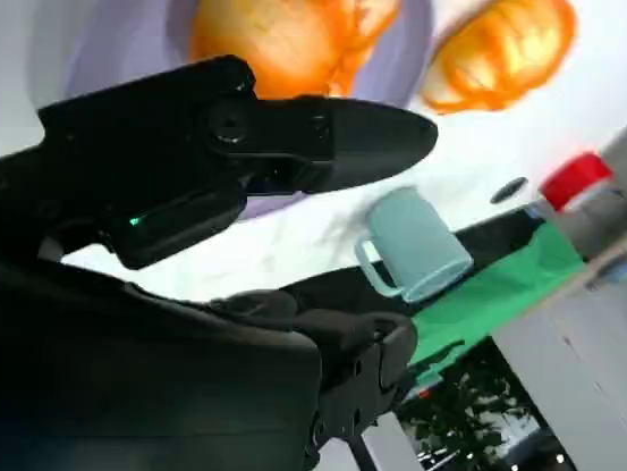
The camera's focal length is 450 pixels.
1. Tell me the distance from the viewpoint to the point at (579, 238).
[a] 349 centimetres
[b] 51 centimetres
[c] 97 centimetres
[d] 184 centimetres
d
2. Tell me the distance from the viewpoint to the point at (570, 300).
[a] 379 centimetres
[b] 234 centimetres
b
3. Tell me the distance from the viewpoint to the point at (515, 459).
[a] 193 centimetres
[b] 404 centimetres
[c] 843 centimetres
b
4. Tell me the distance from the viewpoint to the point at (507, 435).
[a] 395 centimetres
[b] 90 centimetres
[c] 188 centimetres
a
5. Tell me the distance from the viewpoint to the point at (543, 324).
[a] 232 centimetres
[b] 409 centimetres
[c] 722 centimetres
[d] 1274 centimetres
a
